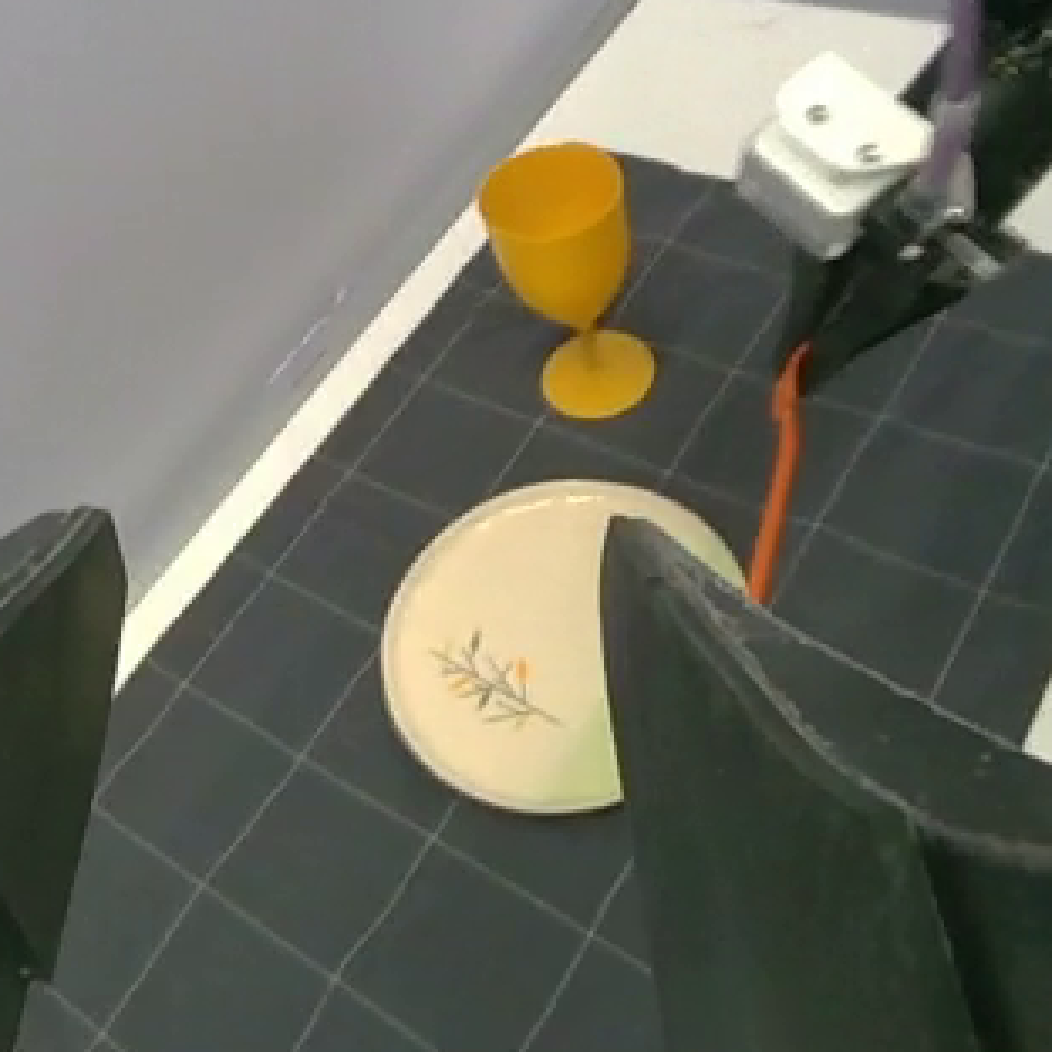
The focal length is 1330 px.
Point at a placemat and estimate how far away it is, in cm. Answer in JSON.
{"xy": [338, 972], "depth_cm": 66.8}
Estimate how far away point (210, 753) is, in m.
0.773
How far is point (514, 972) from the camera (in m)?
0.645
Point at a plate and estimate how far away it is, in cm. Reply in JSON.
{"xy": [490, 635], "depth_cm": 76.5}
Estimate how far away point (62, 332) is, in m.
0.811
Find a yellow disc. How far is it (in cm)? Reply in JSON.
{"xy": [601, 372], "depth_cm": 87.3}
